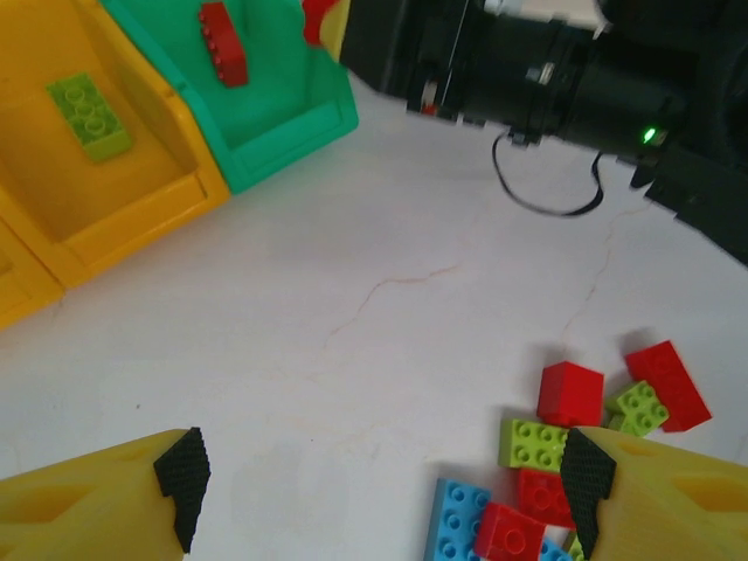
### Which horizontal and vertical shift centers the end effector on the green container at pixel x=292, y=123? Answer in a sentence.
The alignment correction needed for the green container at pixel x=292, y=123 in the gripper's frame is 0.064 m to the left and 0.030 m up.

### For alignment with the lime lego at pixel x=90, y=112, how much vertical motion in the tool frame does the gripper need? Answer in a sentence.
Relative to where the jaws point in the wrist view, the lime lego at pixel x=90, y=112 is 0.038 m up.

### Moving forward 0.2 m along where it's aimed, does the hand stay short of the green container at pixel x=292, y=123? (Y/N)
Y

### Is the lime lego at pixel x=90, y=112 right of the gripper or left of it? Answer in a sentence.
With the gripper as reference, the lime lego at pixel x=90, y=112 sits to the left.

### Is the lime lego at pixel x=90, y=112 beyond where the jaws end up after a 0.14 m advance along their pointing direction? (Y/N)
Y

